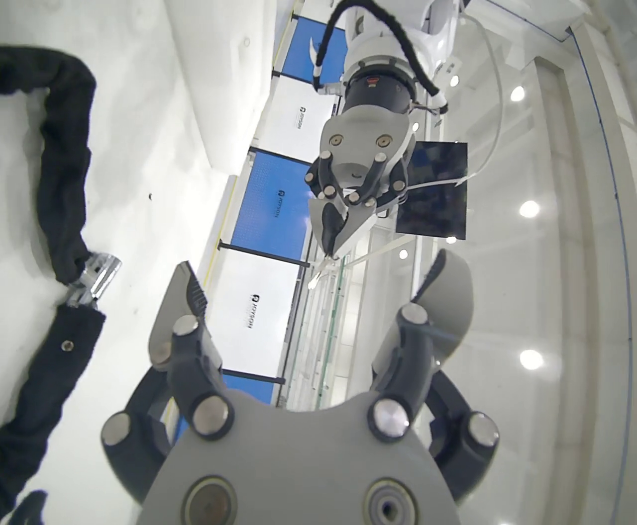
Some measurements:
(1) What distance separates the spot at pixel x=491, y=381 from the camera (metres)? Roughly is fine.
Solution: Approx. 3.38 m
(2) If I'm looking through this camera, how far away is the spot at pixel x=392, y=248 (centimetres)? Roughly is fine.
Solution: Approx. 507 cm
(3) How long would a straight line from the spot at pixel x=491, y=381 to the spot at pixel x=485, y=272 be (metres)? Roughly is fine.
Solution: Approx. 1.68 m
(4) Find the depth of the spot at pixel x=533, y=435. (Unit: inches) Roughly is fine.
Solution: Approx. 111 in
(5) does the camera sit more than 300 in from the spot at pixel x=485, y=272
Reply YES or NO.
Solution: NO
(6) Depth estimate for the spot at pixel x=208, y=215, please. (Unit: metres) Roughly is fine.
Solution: Approx. 0.45 m
